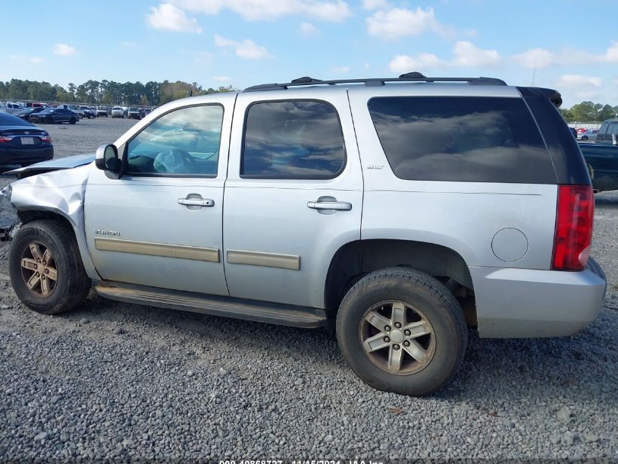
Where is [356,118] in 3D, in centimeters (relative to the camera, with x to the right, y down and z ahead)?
(31, -76, 366)

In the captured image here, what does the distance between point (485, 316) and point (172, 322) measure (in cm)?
261

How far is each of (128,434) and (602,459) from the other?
2.53 metres

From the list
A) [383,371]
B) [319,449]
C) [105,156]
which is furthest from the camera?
[105,156]

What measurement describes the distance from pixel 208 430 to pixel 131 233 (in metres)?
1.74

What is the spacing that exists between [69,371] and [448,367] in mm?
2490

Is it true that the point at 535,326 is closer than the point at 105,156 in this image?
Yes

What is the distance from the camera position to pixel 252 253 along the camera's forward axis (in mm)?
3795

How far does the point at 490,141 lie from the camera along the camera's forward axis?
334cm

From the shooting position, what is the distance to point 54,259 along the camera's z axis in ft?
15.1

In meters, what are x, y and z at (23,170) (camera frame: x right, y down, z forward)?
(-2.63, -0.57, 5.07)

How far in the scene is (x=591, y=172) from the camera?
1094 centimetres

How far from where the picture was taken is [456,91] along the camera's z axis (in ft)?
11.4

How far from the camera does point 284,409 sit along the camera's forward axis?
3.32 metres

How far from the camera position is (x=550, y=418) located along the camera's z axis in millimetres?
3273

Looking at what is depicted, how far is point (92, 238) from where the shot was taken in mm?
4354

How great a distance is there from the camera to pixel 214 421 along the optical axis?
3.16 metres

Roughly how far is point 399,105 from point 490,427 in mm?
2042

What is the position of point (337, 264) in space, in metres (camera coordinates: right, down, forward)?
(0.20, 0.22, 3.76)

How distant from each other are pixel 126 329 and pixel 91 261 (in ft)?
2.02

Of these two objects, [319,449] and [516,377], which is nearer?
[319,449]

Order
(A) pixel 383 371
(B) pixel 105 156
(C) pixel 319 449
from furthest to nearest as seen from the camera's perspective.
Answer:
(B) pixel 105 156 > (A) pixel 383 371 > (C) pixel 319 449

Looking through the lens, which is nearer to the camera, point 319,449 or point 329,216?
point 319,449
